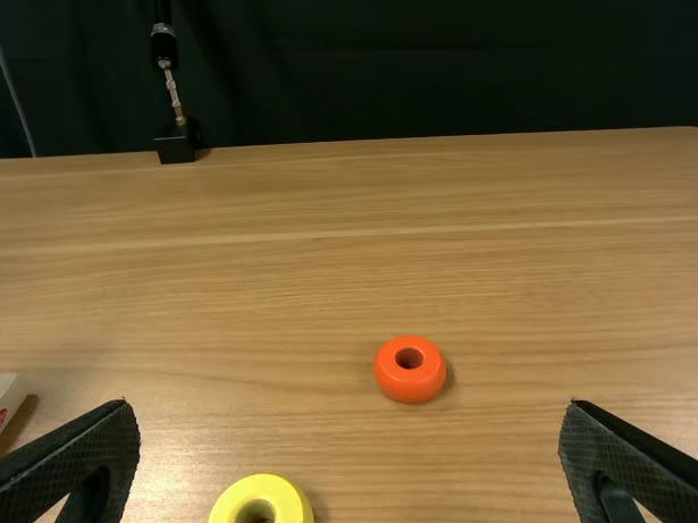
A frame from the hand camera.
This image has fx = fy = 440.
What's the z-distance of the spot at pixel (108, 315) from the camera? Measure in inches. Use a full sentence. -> The spot at pixel (108, 315) appears at a camera distance of 13.4 in.
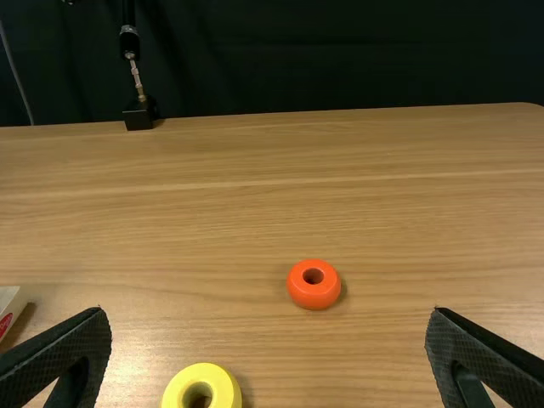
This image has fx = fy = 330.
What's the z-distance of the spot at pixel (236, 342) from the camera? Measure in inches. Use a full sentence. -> The spot at pixel (236, 342) appears at a camera distance of 9.6 in.
